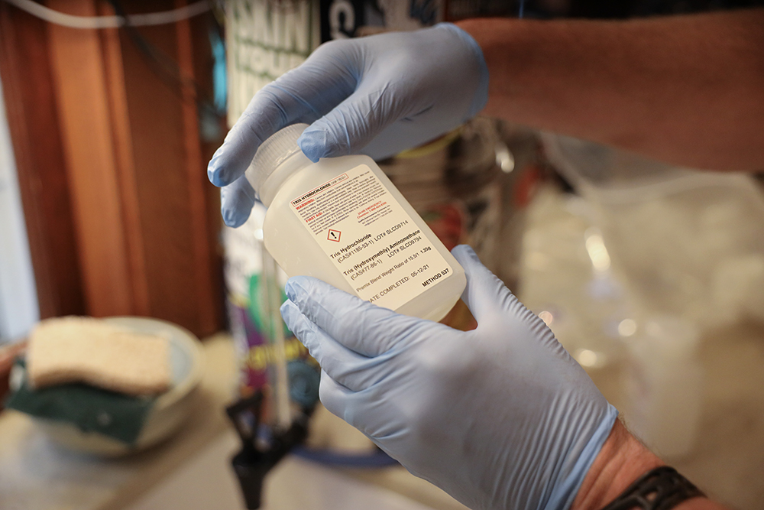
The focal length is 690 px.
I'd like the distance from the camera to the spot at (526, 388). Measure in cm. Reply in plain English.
The estimated depth of the spot at (526, 388) from the camera is 36.1 centimetres.

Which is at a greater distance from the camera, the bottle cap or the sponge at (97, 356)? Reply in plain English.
Depth comparison of the bottle cap and the sponge at (97, 356): the farther is the sponge.

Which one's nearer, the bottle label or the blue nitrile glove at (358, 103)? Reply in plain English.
Looking at the bottle label and the blue nitrile glove at (358, 103), what sits nearer the lens is the bottle label.

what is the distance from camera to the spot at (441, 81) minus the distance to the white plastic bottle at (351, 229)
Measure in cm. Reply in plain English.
Along the viewing axis, the spot at (441, 81) lies beyond the white plastic bottle at (351, 229) by 10.3 centimetres.

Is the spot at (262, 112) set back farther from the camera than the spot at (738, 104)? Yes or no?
No

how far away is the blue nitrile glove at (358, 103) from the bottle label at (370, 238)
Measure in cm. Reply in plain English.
The distance from the bottle label at (370, 238) to the blue nitrile glove at (358, 103) is 10.0 centimetres.

